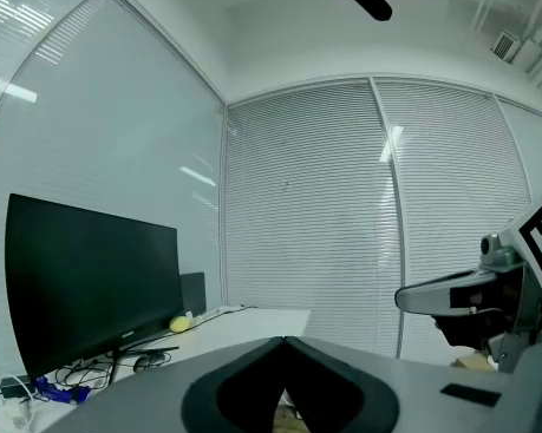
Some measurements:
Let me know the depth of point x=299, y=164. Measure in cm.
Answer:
It's roughly 118.4 centimetres from the lens.
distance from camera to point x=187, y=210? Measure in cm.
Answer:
Around 101.0 centimetres.
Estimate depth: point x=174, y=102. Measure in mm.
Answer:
Close to 977 millimetres.
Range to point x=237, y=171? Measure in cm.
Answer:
The depth is 135.1 centimetres.
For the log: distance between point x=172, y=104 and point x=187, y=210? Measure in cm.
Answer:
About 66.6 centimetres, straight-line.
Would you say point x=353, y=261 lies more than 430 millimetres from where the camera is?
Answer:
yes
